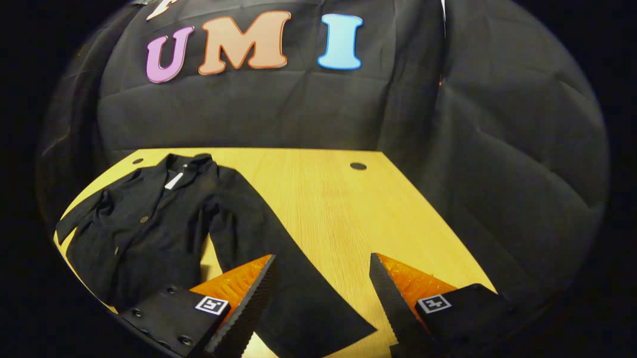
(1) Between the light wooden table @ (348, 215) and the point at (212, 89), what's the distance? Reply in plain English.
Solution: My estimate is 73.2cm.
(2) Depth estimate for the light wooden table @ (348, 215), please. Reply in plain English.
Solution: The light wooden table @ (348, 215) sits about 38.0cm away.
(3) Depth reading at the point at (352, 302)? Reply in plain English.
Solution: About 20.4cm.
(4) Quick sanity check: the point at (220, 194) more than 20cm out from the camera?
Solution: yes
